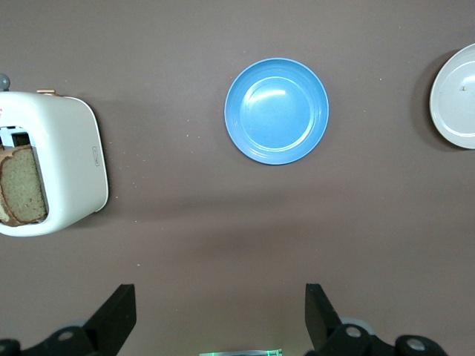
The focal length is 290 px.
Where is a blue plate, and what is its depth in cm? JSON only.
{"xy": [276, 107], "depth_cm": 55.8}
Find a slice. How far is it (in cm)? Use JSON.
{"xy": [22, 200], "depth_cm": 40.7}
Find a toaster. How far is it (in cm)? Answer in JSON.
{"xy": [58, 125], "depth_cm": 44.2}
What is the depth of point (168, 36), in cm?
54.1
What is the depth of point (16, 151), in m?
0.40
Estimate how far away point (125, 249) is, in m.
0.62
